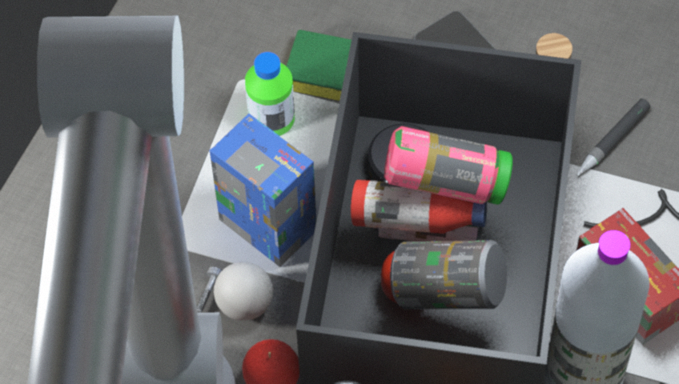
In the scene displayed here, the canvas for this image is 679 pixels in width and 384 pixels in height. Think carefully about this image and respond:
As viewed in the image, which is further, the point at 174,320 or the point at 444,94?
the point at 444,94

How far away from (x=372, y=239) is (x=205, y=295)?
207 millimetres

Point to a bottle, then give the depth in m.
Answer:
[411, 209], 2.072 m

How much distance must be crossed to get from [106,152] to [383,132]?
728 mm

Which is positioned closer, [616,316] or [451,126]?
[616,316]

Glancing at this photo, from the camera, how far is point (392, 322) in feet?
6.980

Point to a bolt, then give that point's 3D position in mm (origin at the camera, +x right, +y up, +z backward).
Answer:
[210, 286], at (-148, -108, -2144)

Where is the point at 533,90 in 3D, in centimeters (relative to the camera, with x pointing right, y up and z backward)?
(22.4, 11.8, -215.8)

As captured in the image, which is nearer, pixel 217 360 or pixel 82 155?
pixel 82 155

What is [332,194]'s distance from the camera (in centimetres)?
206.8

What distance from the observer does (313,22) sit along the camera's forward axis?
2.344 meters

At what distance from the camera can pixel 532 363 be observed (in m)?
1.919

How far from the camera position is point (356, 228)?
218.9 centimetres

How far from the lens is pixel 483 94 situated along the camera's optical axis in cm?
218.1

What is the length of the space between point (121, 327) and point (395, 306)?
0.643m

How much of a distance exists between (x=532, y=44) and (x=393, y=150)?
37.2cm

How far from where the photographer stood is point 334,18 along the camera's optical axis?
92.40 inches

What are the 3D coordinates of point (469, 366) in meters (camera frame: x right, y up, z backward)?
(0.136, -0.182, -1.950)

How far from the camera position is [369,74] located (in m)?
2.184
